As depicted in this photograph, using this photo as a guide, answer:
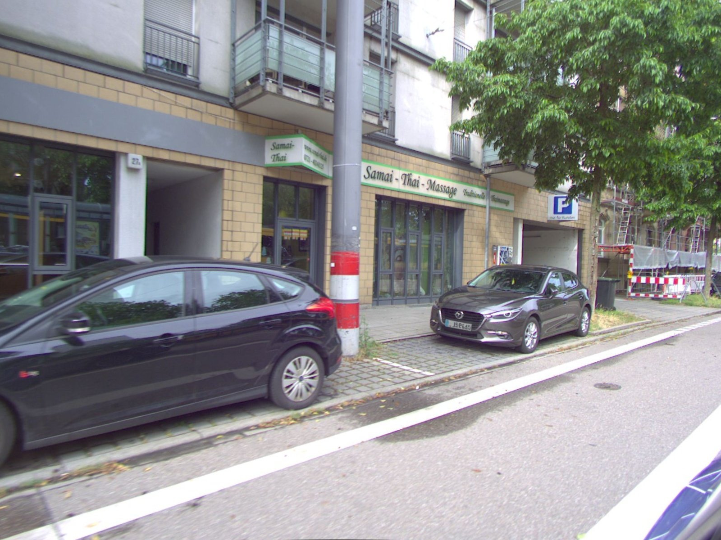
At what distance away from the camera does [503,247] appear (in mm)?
15668

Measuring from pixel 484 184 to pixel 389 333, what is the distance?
847 centimetres

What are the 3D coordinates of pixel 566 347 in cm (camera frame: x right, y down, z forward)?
(378, 136, 842)

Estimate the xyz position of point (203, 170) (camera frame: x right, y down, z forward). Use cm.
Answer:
(-332, -202, 929)

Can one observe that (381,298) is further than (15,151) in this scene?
Yes

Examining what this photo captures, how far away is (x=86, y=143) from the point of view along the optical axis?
23.6ft

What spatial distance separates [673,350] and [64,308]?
9470 mm

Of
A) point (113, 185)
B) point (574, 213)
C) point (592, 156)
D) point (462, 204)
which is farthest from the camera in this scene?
point (574, 213)

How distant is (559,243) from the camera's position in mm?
22190

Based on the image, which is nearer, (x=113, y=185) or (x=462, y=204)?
(x=113, y=185)

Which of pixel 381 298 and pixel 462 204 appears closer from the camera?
pixel 381 298

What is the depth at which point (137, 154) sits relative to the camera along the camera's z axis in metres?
7.74

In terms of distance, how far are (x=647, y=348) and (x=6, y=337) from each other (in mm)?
9527

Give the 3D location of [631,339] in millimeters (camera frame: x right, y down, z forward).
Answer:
(5554, 1372, 9464)

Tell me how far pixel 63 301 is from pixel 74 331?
0.29 metres

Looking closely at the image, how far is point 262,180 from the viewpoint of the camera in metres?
10.4

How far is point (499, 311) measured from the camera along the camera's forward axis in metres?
7.49

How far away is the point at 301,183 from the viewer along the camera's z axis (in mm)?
10659

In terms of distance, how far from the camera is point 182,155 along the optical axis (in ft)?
27.2

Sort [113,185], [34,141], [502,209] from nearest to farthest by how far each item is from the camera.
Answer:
[34,141], [113,185], [502,209]

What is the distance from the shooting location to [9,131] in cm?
649

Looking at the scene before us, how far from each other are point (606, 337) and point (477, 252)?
590 cm

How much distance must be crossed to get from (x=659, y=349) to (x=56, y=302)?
9.37 metres
